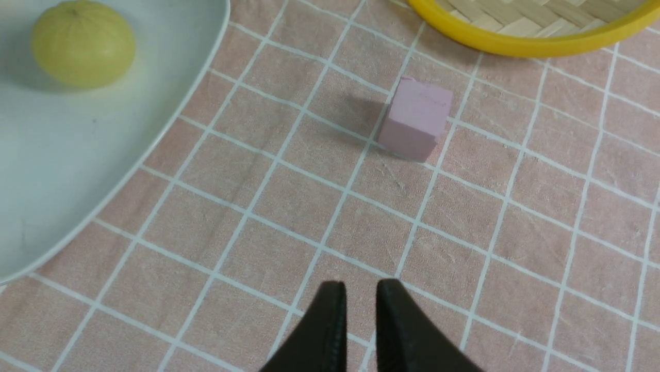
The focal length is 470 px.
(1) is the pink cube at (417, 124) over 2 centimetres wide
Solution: yes
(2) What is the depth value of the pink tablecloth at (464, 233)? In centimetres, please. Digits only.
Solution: 29.2
